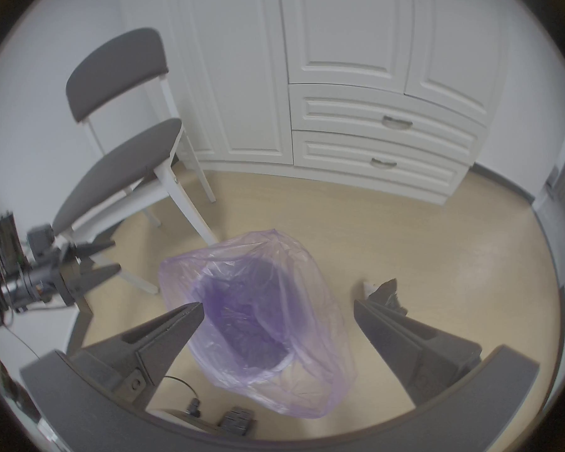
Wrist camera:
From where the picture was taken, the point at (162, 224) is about 72.2 cm away.
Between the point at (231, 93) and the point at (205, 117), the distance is 20.3 cm.
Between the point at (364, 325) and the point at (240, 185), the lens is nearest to the point at (364, 325).
